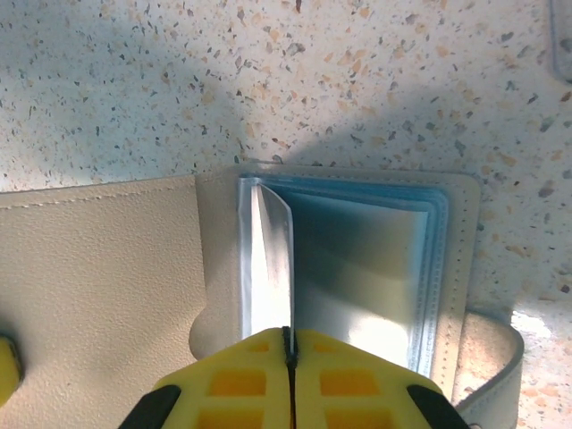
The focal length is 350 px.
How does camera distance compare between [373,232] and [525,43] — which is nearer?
[525,43]

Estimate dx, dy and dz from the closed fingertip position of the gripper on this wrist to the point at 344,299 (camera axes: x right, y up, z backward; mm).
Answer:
(17, 8, -22)

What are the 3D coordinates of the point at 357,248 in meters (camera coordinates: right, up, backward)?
(0.022, -0.009, -0.110)

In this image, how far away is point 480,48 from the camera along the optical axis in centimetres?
8.7

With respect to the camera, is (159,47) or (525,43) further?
(159,47)

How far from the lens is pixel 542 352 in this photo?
0.326 ft

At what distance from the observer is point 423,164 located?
100 mm

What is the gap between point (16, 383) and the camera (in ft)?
0.271

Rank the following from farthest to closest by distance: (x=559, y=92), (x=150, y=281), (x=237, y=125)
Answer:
(x=237, y=125) > (x=150, y=281) > (x=559, y=92)

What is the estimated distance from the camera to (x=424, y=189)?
0.101 m

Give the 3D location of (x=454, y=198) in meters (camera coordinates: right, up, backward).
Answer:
(0.047, 0.005, -0.099)

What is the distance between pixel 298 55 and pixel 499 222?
0.250 feet

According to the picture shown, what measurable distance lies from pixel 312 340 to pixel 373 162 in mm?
56

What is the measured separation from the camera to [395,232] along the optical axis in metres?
0.105

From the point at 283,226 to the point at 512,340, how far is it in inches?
2.93

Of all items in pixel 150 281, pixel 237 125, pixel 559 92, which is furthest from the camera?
pixel 237 125

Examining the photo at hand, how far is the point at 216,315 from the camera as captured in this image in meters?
0.128

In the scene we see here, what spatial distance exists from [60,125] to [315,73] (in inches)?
5.11

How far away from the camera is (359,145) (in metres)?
0.106

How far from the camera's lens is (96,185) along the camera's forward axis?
0.086 meters

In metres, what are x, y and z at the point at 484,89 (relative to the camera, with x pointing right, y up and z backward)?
(0.051, 0.033, -0.089)

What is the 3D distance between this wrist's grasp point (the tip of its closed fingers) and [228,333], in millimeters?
47

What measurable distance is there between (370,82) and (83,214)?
0.085 m

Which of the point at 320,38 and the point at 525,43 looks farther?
the point at 320,38

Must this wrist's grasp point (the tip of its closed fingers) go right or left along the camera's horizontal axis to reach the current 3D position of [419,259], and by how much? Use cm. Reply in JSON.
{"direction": "right", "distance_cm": 3.9}

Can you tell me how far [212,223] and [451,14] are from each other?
0.306 feet

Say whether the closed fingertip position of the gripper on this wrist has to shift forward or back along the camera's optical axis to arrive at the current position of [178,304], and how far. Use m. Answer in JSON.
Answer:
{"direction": "forward", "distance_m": 0.020}
